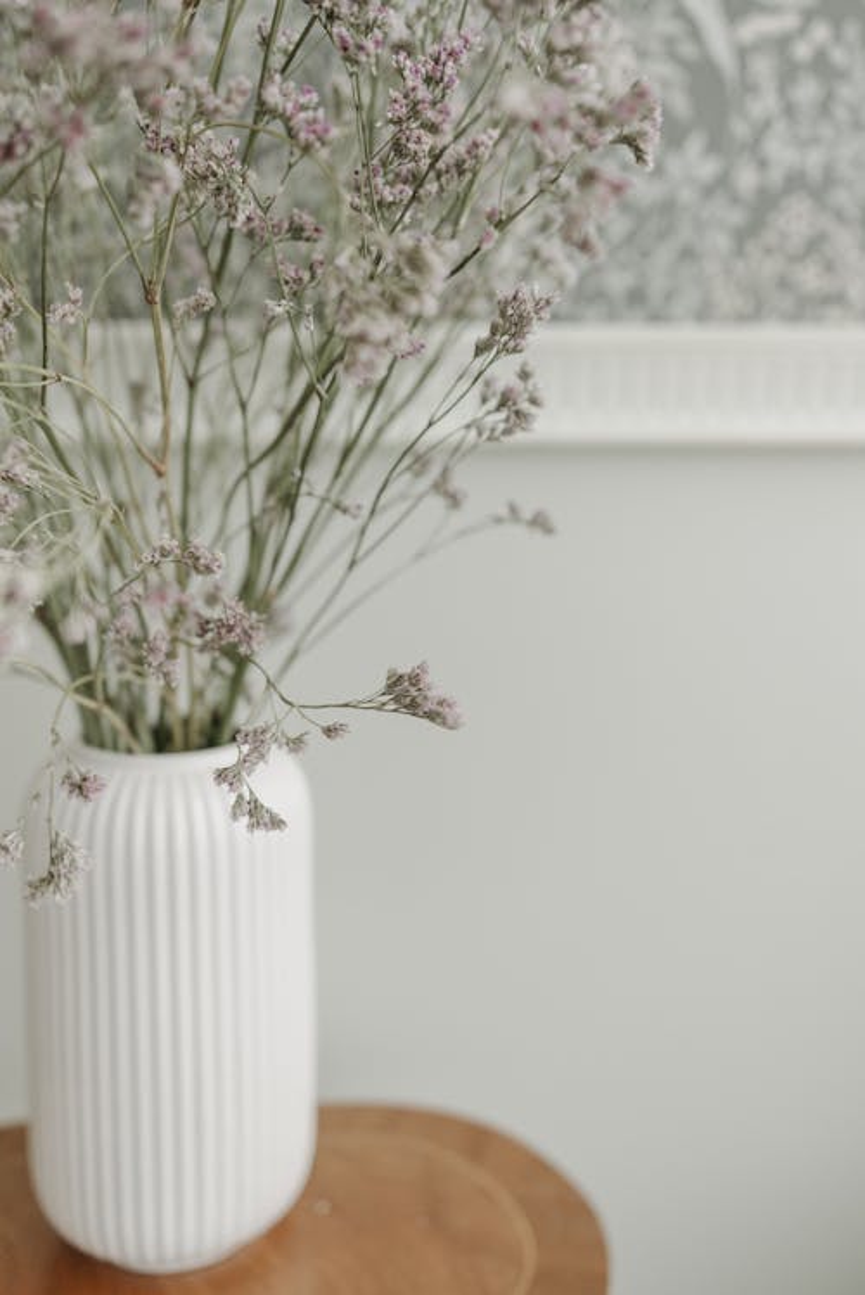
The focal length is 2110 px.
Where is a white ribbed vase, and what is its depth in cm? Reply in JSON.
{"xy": [173, 1012], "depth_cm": 88.9}
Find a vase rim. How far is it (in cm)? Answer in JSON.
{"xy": [158, 756], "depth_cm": 88.3}
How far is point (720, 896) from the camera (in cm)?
113.4
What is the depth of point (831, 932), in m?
1.136
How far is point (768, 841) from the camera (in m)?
1.127
